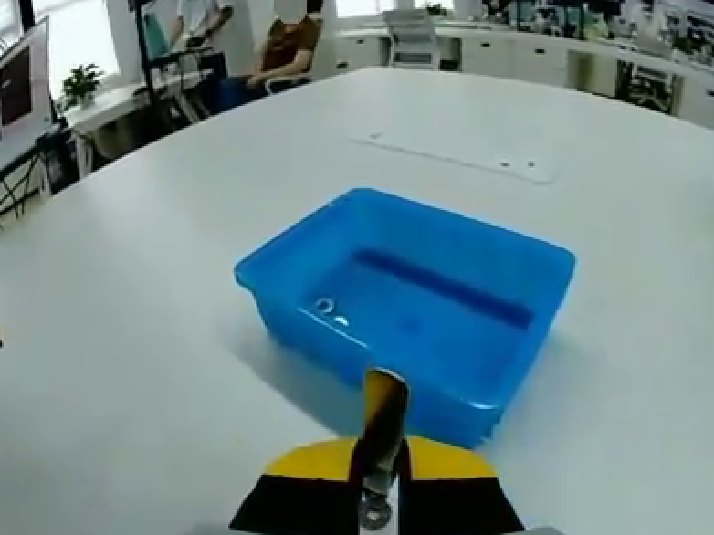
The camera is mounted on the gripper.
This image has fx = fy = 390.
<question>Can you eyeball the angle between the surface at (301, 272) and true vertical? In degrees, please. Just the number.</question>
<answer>10</answer>
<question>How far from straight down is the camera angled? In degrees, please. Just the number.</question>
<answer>52</answer>
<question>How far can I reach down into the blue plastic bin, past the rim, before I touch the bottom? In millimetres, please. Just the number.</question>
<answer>50</answer>
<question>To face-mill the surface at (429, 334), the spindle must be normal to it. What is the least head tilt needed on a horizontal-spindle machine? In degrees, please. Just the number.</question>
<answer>89</answer>
